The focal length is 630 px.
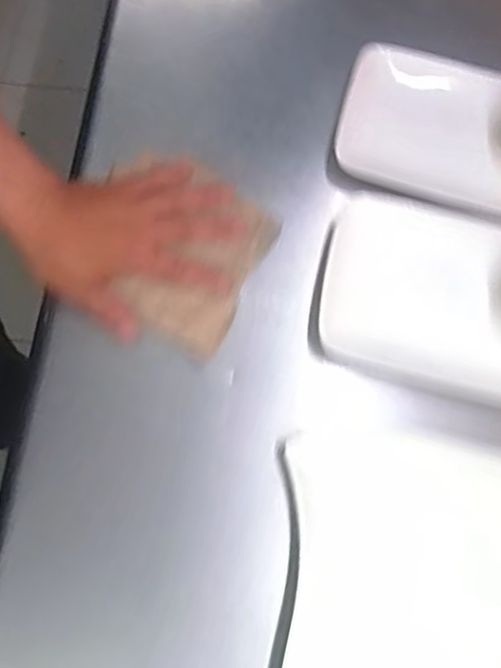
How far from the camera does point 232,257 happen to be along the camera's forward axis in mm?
514

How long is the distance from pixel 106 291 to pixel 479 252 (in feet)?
0.990

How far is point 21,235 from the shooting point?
0.463 m

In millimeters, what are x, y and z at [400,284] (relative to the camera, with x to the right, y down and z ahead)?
(121, -44, 514)

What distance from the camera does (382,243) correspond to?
517 mm

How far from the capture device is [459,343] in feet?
1.657

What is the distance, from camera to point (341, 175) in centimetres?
52.8

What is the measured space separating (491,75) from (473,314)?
222 mm

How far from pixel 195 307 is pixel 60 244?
11.5cm

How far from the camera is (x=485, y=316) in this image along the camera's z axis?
50.9 centimetres

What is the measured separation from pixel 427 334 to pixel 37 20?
133.3cm

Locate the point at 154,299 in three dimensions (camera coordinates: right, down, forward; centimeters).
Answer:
(-7.7, -3.1, 49.9)

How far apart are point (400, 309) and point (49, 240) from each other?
0.280 m

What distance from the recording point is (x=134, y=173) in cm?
52.0

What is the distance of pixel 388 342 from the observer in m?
0.505

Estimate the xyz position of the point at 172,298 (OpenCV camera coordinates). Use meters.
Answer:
(-0.063, -0.032, 0.501)

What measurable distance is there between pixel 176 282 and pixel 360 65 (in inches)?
10.18

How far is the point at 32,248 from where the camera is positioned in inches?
18.50
